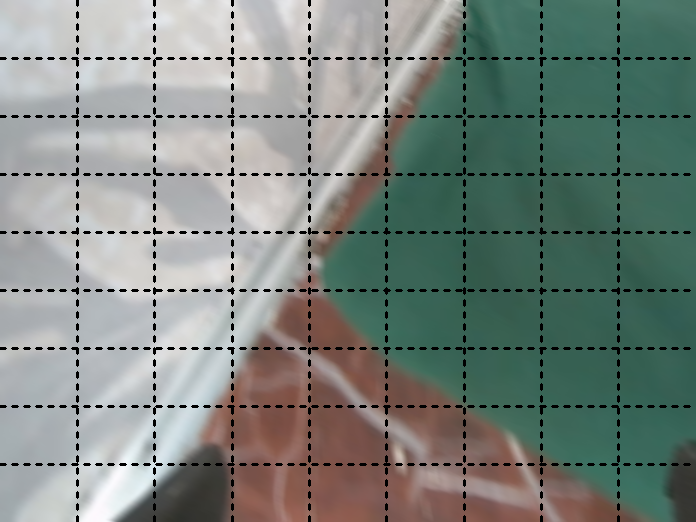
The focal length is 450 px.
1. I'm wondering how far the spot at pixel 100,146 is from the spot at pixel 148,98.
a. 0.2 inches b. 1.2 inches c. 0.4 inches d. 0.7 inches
b
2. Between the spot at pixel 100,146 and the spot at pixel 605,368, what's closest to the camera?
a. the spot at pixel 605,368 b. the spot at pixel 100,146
a
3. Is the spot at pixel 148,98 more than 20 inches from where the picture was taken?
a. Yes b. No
b
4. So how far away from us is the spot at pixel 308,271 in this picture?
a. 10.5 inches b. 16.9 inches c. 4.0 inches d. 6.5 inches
a
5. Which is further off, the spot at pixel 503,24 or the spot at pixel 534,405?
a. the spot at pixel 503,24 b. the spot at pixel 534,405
a
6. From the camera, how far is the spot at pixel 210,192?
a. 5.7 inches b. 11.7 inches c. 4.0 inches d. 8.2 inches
b
